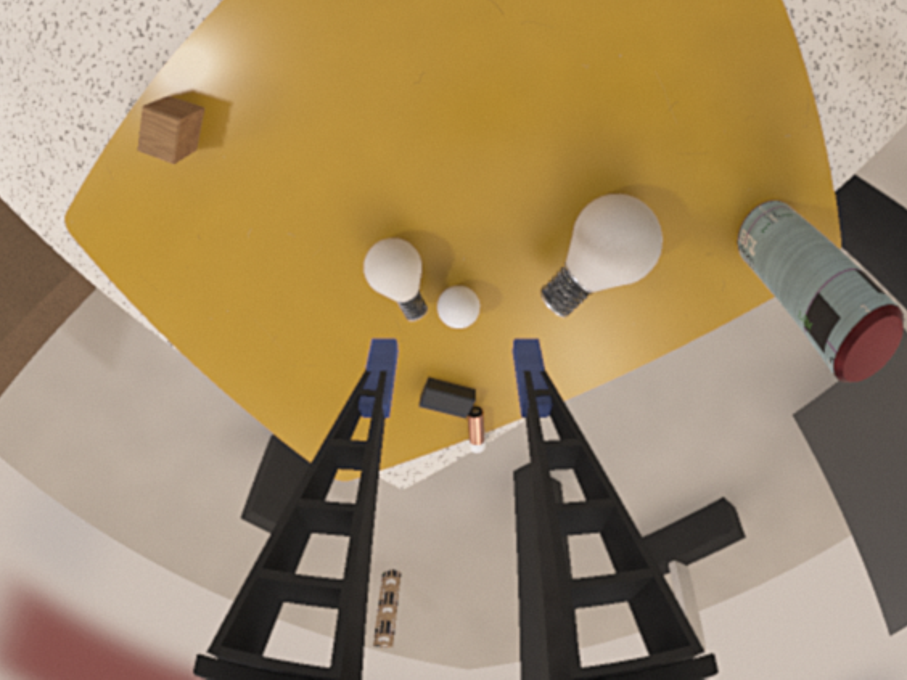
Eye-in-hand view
Distance from the end of the fingers to the cube located at <169, 129>, please. Roughly is fine.

214 mm.

What's the approach distance from the fingertips to the can? Roughly is fine.

30 mm.

Horizontally speaking, is the bulb located at <398, 275> right of the tool tip? Reply YES or NO.

NO.

